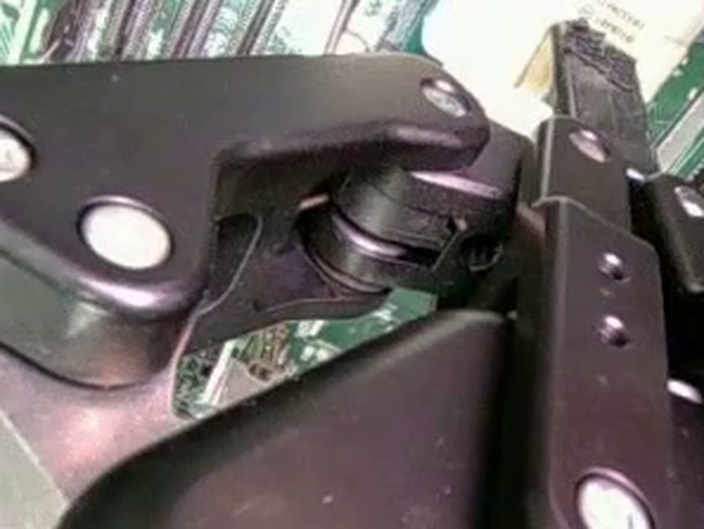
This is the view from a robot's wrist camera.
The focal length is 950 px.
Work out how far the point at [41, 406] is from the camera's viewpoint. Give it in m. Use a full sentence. The depth of the point at [41, 406] is 0.069 m.
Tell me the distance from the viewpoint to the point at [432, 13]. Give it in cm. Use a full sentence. The point at [432, 13] is at a depth of 17.3 cm.
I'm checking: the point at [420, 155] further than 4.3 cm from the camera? yep
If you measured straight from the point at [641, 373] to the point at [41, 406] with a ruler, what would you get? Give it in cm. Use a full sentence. The vector from the point at [641, 373] to the point at [41, 406] has a length of 4.6 cm.
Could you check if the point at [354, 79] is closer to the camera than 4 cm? nope
